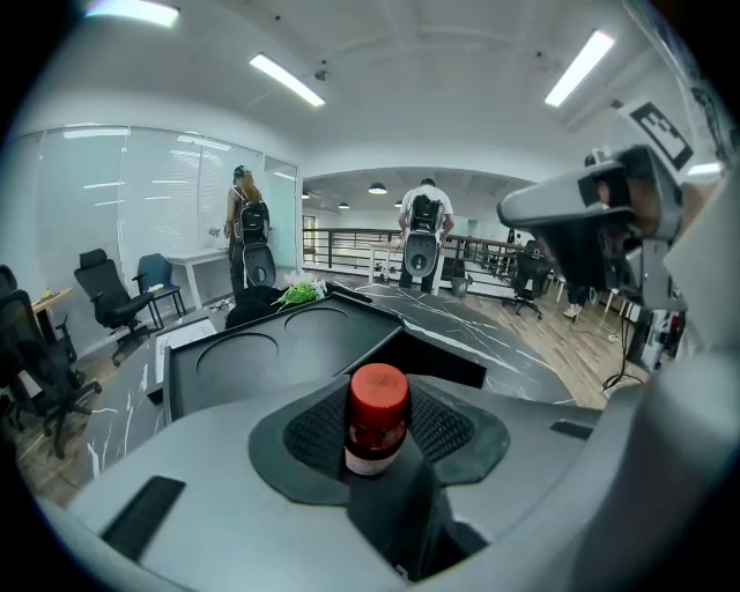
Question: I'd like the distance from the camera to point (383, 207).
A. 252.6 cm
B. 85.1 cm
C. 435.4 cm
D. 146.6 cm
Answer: C

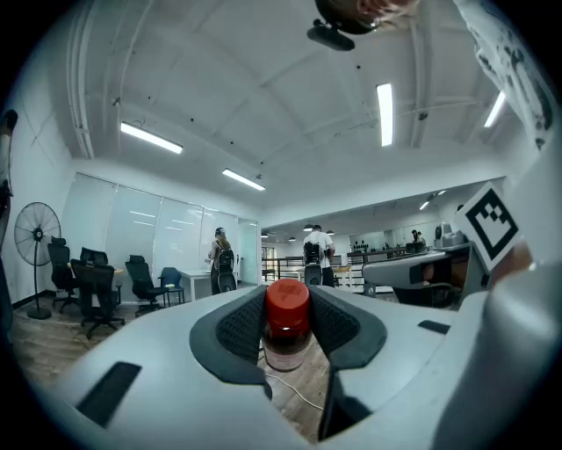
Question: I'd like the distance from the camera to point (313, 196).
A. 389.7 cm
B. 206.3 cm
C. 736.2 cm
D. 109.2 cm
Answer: A

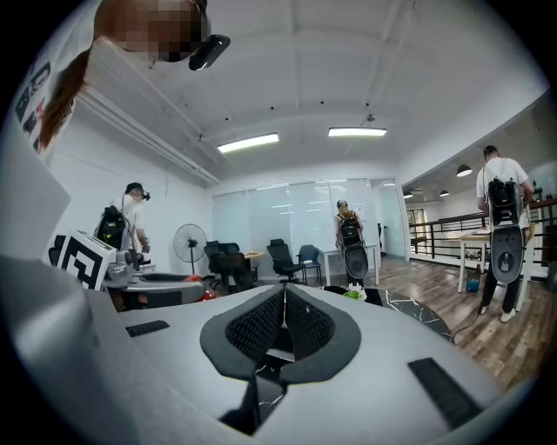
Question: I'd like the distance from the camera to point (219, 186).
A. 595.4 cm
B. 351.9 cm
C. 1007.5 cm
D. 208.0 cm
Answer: B

